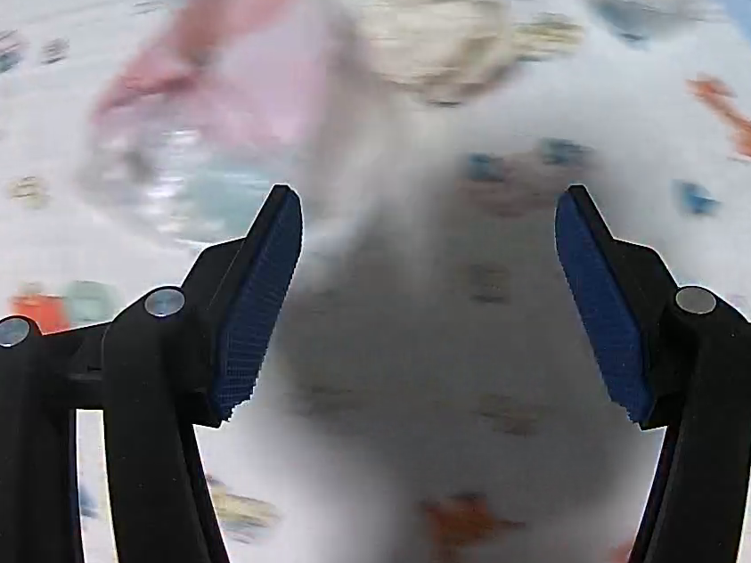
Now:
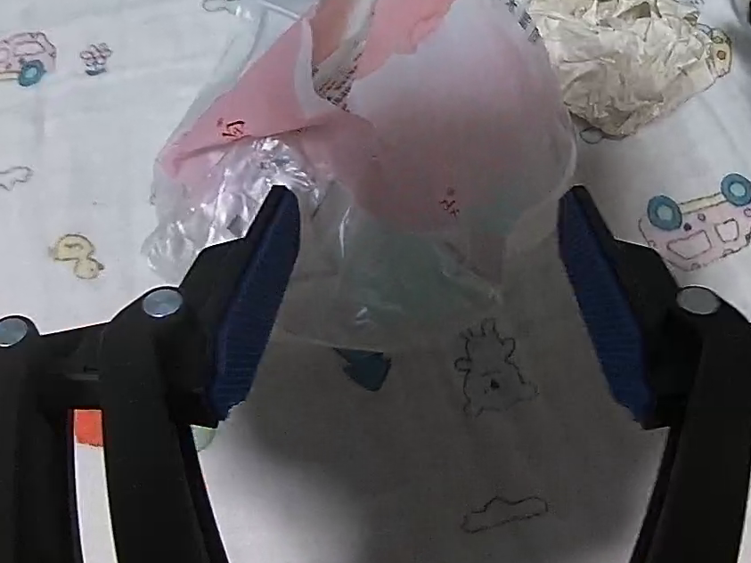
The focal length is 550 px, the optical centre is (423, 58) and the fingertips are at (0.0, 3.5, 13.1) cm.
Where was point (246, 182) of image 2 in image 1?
[141, 122]
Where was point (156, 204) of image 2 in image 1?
[89, 149]
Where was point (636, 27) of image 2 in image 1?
[442, 9]
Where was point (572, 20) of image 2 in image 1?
[396, 7]
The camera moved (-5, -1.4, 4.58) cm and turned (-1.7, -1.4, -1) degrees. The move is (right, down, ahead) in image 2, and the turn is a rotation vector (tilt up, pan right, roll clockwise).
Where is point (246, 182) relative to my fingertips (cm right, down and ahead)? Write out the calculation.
In image 1: (141, 122)
Lens distortion: too large to triangulate
Depth ≈ 12.4 cm
Right of the camera ≈ -4.2 cm
Down from the camera ≈ 2.9 cm
Offset = (right, down, depth) - fingertips = (-4.2, 2.9, 12.4) - (0.0, 3.5, 13.1) = (-4.2, -0.6, -0.7) cm
Between the fingers? maybe
